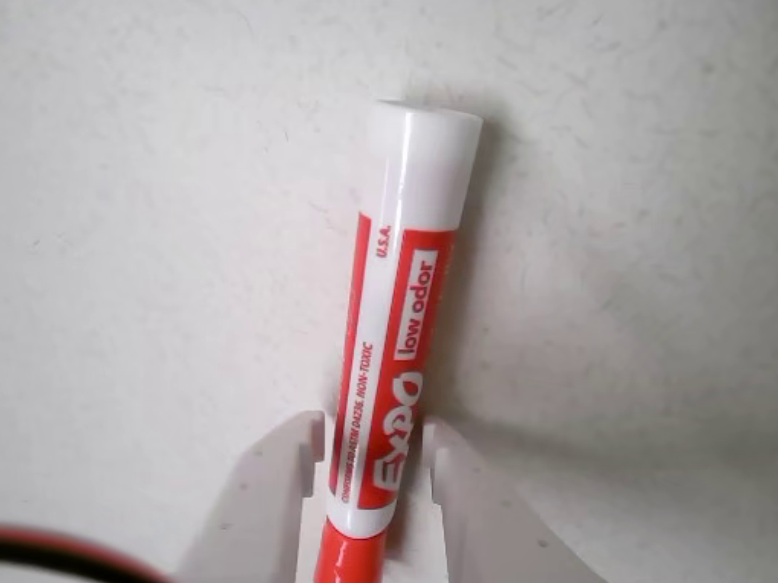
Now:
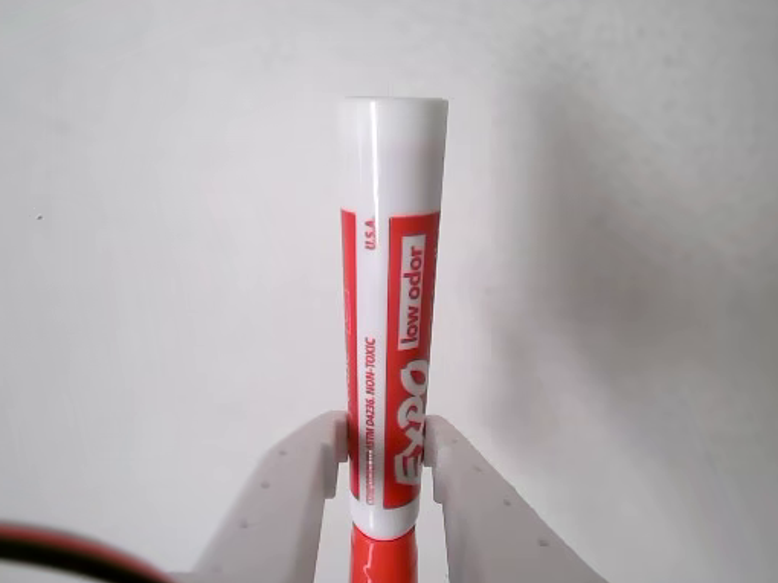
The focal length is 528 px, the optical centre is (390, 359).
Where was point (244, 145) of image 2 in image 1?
[73, 230]
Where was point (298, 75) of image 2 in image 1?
[130, 125]
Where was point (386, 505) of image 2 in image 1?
moved
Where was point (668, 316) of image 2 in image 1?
[720, 438]
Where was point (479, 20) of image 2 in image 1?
[397, 22]
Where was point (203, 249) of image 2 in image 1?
[47, 370]
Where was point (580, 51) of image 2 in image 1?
[565, 61]
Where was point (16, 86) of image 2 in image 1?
out of view
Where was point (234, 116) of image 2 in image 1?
[49, 191]
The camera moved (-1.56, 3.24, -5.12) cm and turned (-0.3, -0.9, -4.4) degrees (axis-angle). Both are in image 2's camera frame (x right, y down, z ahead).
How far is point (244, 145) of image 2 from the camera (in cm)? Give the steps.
In image 1: (73, 230)
Lens distortion: small
With the camera's turn undone = (73, 230) rotated by (0.3, 0.9, 4.4) degrees = (95, 205)
Disparity in x = 95 - 244 = -149 px
Pixels from centre = 95 - 390 = -295 px
Depth = (focal length × move right - pixels from centre × move ahead) / disparity = (528 × (-1.56) - (-295) × (-5.12)) / (-149) = (-823.68 - 1510.4) / (-149) = -2334.08 / (-149) = 15.7 cm
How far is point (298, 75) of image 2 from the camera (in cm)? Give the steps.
In image 1: (130, 125)
Lens distortion: small
With the camera's turn undone = (130, 125) rotated by (0.3, 0.9, 4.4) degrees = (158, 105)
Disparity in x = 158 - 298 = -140 px
Pixels from centre = 158 - 390 = -232 px
Depth = (focal length × move right - pixels from centre × move ahead) / disparity = (528 × (-1.56) - (-232) × (-5.12)) / (-140) = (-823.68 - 1187.84) / (-140) = -2011.52 / (-140) = 14.4 cm
